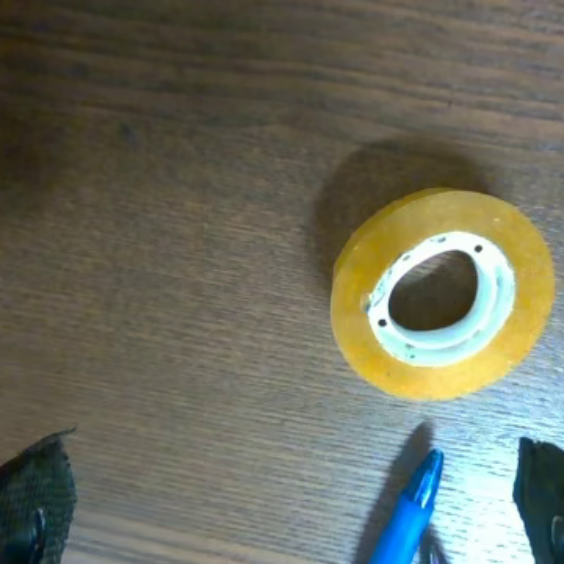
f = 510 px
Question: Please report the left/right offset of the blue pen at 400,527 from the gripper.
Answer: 3.1 cm right

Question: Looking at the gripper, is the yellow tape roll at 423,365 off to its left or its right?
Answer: right

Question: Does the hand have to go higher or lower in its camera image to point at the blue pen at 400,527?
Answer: down

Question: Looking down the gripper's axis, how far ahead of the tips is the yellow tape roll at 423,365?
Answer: 4.1 cm

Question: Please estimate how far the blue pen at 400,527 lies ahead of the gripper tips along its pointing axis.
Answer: 4.0 cm

